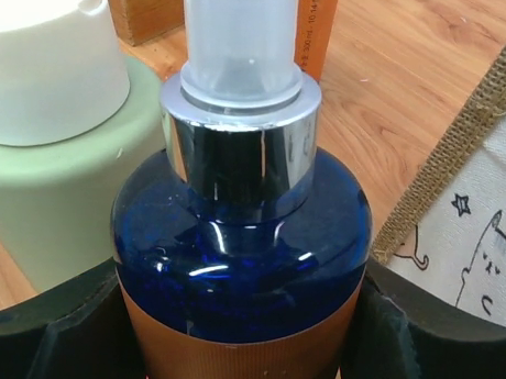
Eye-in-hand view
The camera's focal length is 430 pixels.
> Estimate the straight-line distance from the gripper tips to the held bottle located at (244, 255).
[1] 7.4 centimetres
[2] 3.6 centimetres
1
